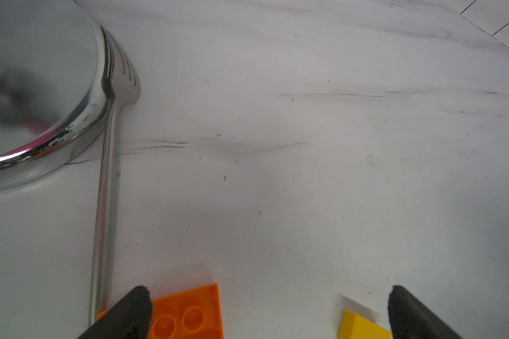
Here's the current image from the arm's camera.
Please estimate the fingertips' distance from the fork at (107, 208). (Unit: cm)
11.9 centimetres

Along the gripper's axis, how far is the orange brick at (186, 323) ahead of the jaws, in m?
0.020 metres

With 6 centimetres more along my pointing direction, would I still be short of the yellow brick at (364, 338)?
no

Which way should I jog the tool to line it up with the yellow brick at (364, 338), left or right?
right

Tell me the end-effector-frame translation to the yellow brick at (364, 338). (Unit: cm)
6.6 centimetres to the right, then 8.6 centimetres down, then 3.1 centimetres forward

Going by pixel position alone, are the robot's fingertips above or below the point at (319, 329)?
above

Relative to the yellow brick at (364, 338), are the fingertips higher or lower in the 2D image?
higher

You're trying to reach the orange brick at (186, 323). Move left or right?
left

